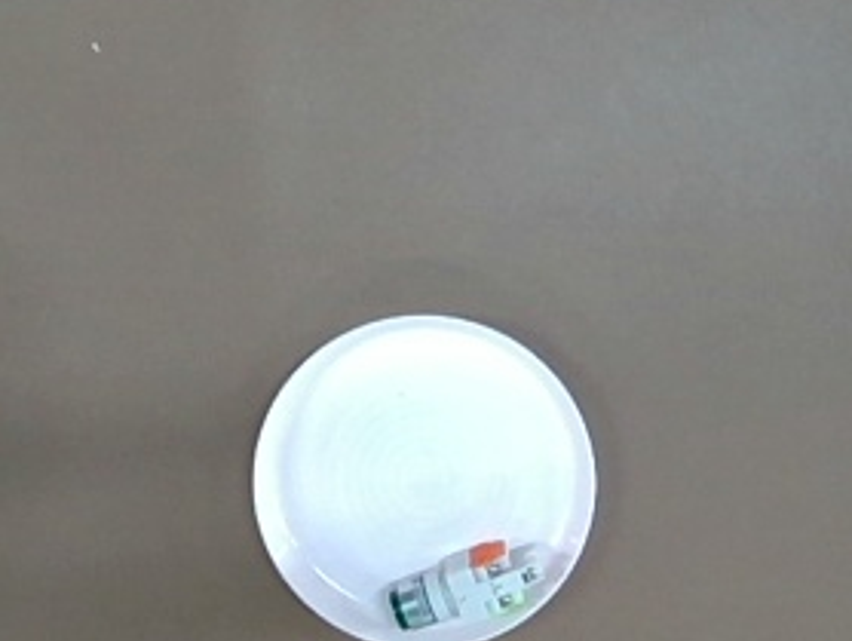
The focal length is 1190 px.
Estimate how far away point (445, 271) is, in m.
0.642
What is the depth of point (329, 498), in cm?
65.4
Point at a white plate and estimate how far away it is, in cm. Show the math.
Position in the image: (421, 440)
Edges: (255, 483), (593, 483)
Apparent size = 593 - 255 = 338 px
Actual size ≈ 18.3 cm
Depth = focal length * actual size / apparent size = 1190 * 18.3 / 338 = 64.4 cm
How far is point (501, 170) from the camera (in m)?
0.633
